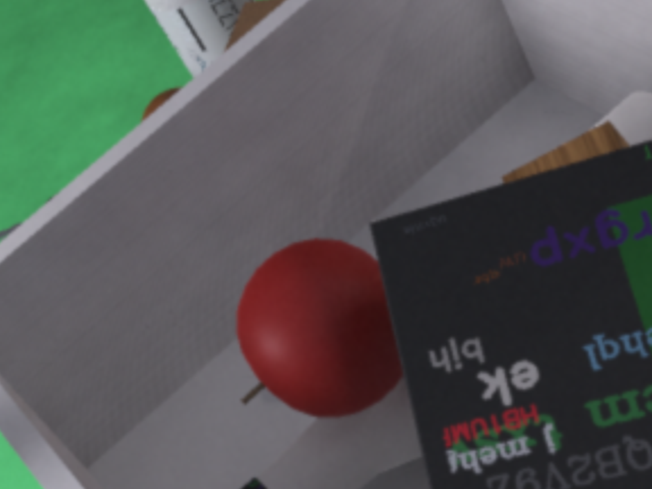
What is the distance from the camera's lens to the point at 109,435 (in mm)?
691

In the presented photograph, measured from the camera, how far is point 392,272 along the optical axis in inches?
19.31

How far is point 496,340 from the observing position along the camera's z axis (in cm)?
47.0

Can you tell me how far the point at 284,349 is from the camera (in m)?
0.535

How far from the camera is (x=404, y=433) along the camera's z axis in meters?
0.582

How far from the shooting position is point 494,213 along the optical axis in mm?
492

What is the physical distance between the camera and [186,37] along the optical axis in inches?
30.87

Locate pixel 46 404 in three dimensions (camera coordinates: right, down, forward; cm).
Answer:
(-12.2, 6.9, 66.3)

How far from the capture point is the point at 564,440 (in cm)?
44.9

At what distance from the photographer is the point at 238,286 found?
0.696 metres
